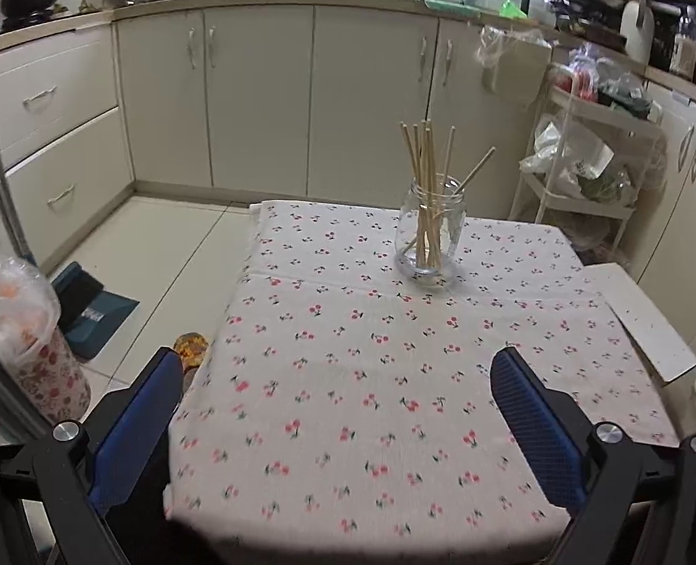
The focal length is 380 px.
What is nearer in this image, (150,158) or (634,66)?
(634,66)

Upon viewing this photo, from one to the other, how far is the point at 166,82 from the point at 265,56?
1.278 feet

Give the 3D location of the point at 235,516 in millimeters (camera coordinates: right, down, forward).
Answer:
(-84, 184, 249)

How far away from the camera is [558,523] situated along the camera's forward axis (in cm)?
24.9

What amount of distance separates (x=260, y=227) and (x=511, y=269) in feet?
1.260

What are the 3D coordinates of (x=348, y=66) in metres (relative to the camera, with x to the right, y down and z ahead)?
(0.007, -0.658, 1.043)

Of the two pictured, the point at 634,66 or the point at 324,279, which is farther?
the point at 634,66

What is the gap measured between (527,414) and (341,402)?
0.275 meters

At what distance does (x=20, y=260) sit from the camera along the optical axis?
567mm

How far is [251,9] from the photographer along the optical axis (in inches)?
36.89

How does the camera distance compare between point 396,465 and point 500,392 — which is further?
point 396,465

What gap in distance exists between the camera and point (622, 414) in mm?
333

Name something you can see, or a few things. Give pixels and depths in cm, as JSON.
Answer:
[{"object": "matt woven cloth", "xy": [369, 367], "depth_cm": 38.7}]

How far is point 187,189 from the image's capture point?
1.406 m

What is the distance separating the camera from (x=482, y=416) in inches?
13.60

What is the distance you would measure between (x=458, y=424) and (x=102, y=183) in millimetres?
1421

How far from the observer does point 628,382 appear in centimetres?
36.6

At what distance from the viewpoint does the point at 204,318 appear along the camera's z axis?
39.06 inches
